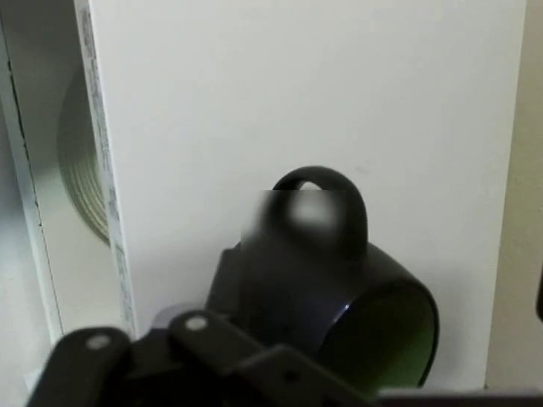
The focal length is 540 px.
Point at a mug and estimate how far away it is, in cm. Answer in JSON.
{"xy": [295, 293], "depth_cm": 26.7}
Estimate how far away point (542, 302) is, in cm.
16.1
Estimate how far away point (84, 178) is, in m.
0.548
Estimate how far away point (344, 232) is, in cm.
28.3
